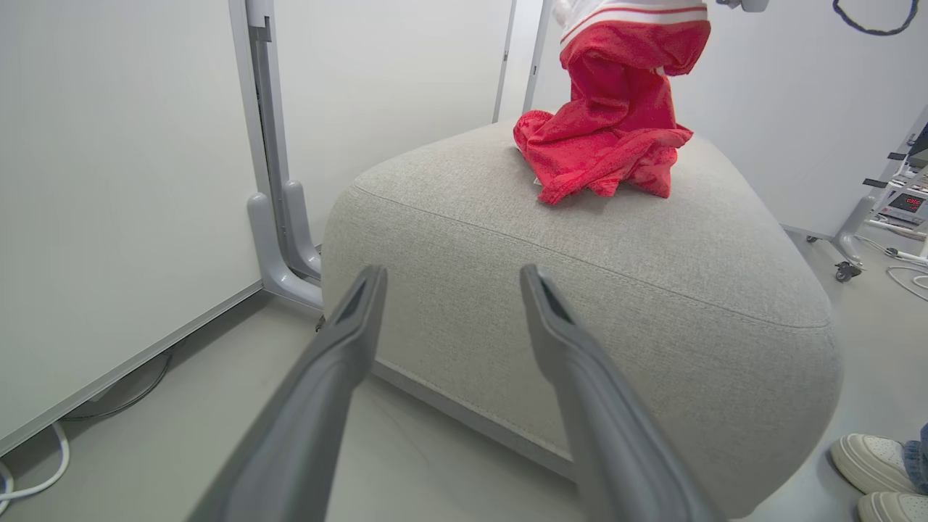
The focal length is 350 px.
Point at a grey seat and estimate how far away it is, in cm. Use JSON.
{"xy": [652, 289], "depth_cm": 29.6}
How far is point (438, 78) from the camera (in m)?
0.995
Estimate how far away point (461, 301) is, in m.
0.362
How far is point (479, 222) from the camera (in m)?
0.358
